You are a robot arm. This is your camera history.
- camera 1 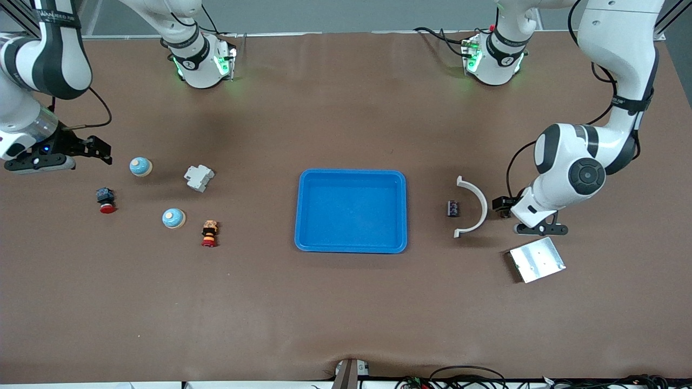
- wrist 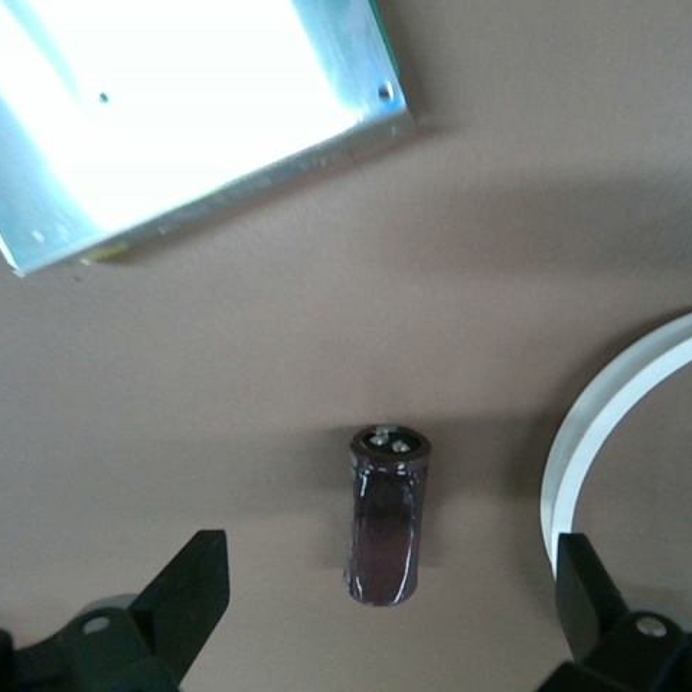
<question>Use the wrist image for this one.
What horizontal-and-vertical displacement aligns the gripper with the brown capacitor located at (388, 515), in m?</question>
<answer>Left: 0.004 m / up: 0.001 m</answer>
